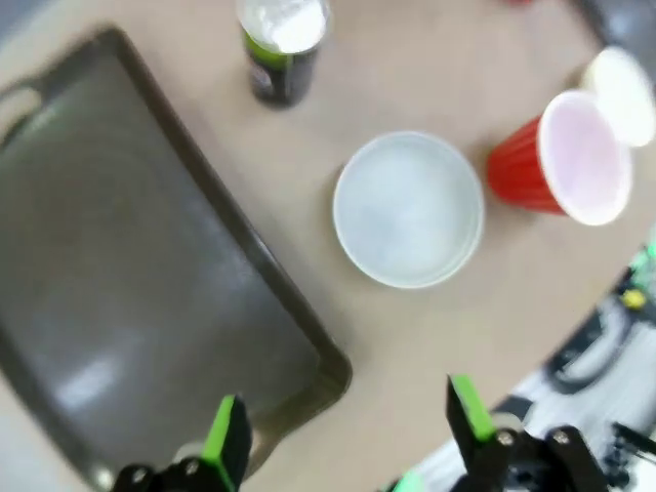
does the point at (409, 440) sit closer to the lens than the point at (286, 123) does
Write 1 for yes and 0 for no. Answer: 0
